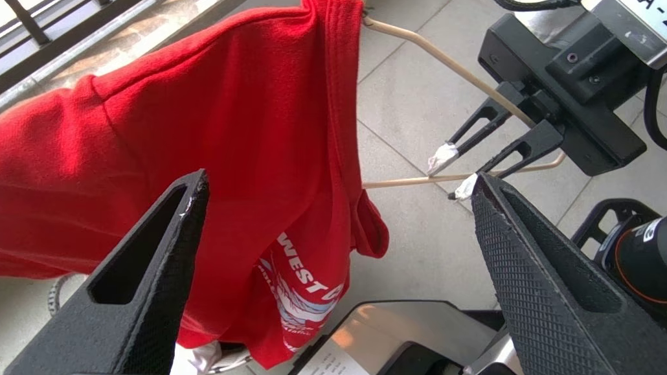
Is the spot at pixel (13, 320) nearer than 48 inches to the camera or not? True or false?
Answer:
true
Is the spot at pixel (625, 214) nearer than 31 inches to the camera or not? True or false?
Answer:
true
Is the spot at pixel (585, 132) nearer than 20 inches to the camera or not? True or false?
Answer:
true
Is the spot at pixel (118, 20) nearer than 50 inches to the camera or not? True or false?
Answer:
true
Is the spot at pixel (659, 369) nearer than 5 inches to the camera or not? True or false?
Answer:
true
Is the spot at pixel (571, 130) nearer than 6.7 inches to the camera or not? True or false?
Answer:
false
